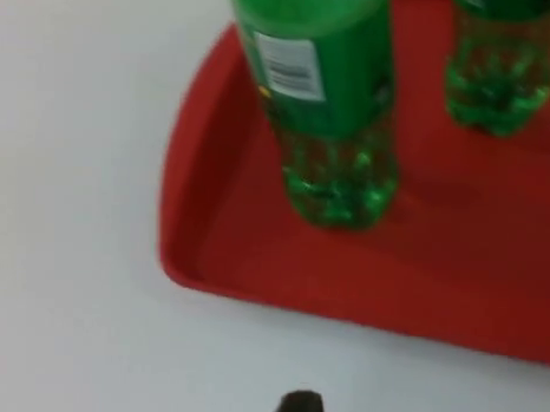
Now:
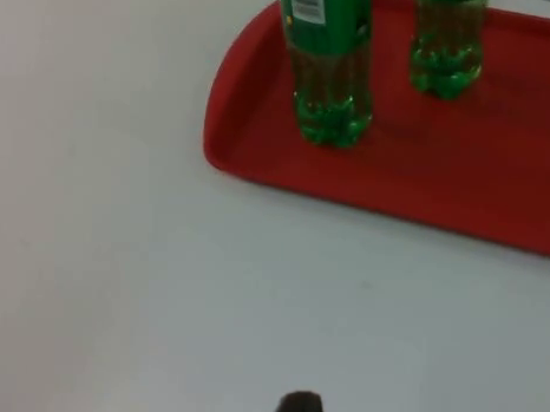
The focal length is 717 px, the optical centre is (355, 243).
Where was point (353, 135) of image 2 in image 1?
[373, 212]
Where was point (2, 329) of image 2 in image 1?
out of view
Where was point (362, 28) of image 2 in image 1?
[382, 92]
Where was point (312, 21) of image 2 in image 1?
[301, 97]
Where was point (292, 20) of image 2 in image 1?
[269, 92]
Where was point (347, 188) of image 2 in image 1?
[372, 299]
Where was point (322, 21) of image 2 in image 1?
[318, 97]
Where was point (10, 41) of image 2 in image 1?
out of view
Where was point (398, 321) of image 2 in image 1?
out of view
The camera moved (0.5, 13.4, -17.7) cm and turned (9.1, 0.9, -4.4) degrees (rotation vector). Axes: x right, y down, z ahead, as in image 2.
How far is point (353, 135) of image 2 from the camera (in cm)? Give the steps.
Match in image 1: (373, 212)
Lens distortion: small
With the camera's turn undone = (373, 212) rotated by (-9.1, -0.9, 4.4) degrees = (360, 327)
Parallax in y = 327 - 135 = 192 px
Pixels from centre = 327 - 243 = 84 px
Depth = (focal length × move down - pixels from centre × move ahead) / parallax = (717 × 13.4 - 84 × (-17.7)) / 192 = (9607.8 - (-1486.8)) / 192 = 11094.6 / 192 = 57.8 cm
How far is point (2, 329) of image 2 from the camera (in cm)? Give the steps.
Match in image 1: out of view, so can't triangulate
Estimated depth ≈ 49.1 cm
